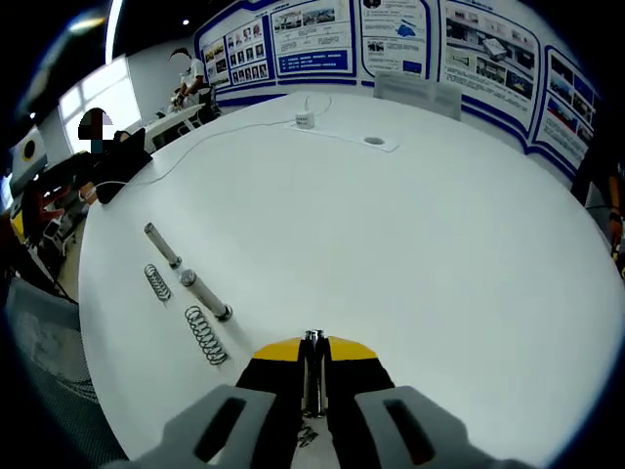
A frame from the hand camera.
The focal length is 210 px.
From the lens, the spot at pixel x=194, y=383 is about 4.3in away.
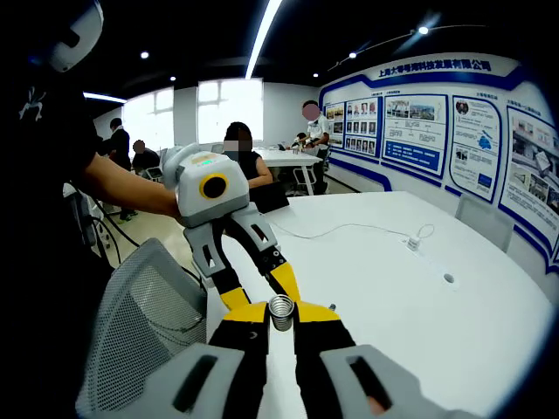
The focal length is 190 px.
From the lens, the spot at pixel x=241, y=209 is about 7.8in away.
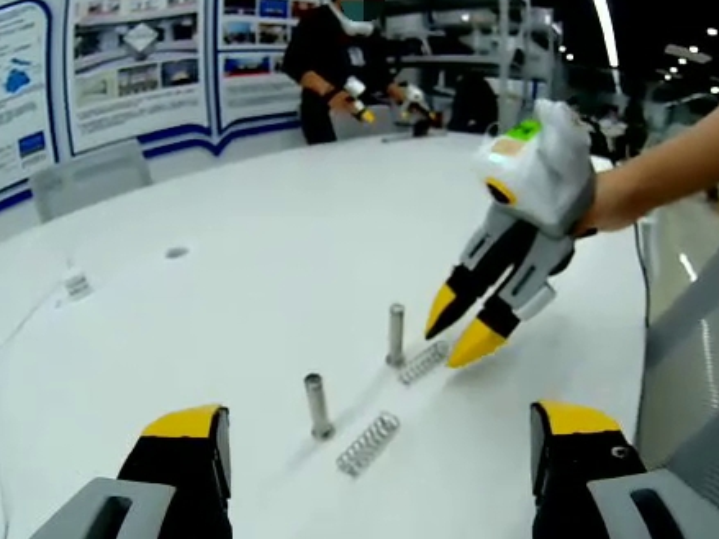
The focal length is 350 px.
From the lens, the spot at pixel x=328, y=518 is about 6.8in away.
